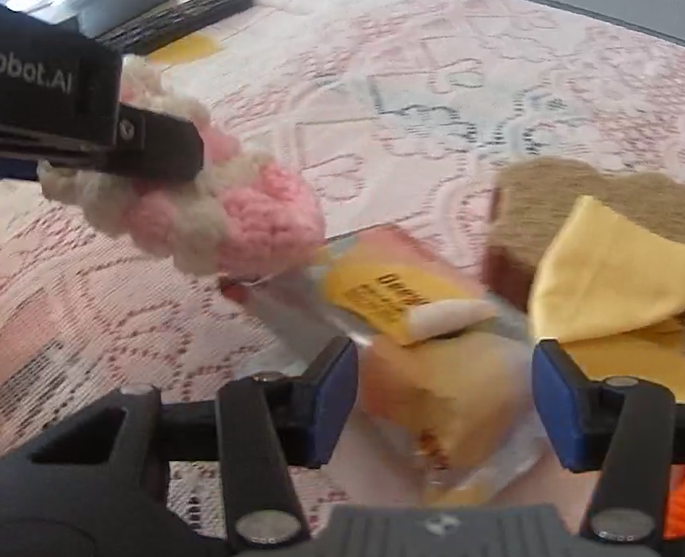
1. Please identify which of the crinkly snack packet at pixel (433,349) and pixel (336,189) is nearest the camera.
crinkly snack packet at pixel (433,349)
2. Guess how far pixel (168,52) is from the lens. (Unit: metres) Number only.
0.446
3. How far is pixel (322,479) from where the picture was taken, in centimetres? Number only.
20.2
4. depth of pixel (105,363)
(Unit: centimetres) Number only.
24.1
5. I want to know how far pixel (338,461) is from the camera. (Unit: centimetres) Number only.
20.7
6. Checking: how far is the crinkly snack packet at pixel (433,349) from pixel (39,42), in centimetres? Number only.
14.3
